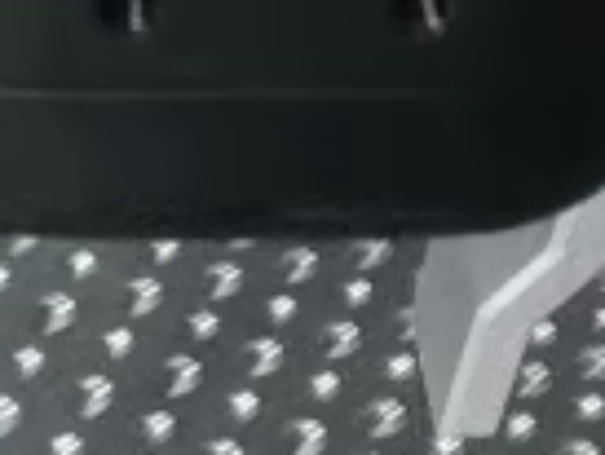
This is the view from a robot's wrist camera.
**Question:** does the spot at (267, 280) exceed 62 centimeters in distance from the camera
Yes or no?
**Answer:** No.

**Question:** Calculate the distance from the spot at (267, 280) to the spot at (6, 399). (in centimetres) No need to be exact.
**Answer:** 7

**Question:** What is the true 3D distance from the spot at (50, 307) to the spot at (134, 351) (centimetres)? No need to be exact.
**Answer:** 2

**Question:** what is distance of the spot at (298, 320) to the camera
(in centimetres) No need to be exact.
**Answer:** 29

